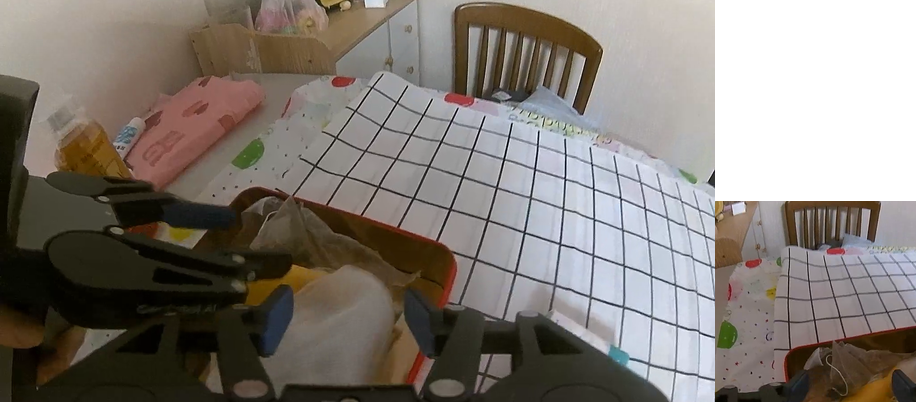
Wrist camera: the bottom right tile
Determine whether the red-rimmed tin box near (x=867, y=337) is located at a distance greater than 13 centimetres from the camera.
Yes
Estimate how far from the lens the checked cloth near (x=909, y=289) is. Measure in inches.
Estimated at 13.9 inches.
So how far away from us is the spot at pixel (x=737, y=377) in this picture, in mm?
Maybe 243 millimetres.
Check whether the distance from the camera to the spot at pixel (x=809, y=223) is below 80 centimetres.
No
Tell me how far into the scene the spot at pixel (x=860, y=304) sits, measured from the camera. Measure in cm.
I'd estimate 33.0 centimetres.
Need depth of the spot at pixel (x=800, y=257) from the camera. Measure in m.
I'd say 0.405 metres.
